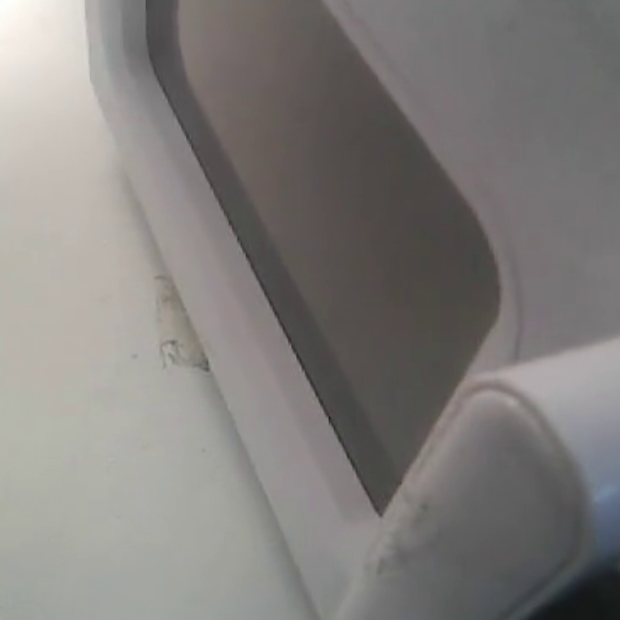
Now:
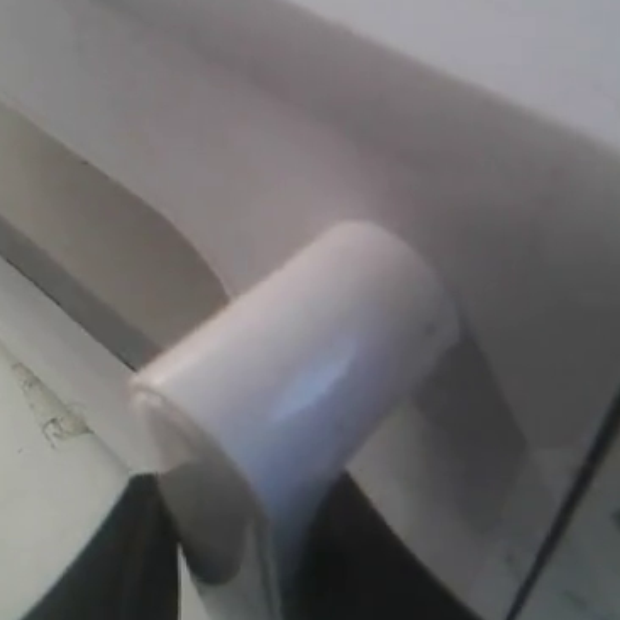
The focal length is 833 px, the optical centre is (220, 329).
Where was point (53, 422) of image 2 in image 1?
[172, 344]
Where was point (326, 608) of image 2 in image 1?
on the gripper
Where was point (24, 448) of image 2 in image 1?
[139, 357]
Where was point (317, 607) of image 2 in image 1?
on the gripper
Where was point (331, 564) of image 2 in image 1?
on the gripper
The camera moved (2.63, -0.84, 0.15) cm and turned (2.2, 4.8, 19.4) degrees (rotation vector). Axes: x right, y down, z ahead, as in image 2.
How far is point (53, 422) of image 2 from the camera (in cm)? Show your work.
In image 1: (172, 344)
Lens distortion: small
Corrected for the turn = (172, 344) rotated by (-2.2, -4.8, -19.4) degrees = (116, 403)
Shift in x = 116 − 53 = 63 px
Pixels from centre = 116 − 220 = -104 px
Depth = (focal length × move right − pixels from centre × move ahead) ÷ shift = (833 × 2.63 − (-104) × 0.15) ÷ 63 = (2190.79 − (-15.6)) ÷ 63 = 2206.39 ÷ 63 = 35.0 cm
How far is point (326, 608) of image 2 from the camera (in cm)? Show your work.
In image 1: it moves with the camera, so can't triangulate
Depth by eye ≈ 8.4 cm
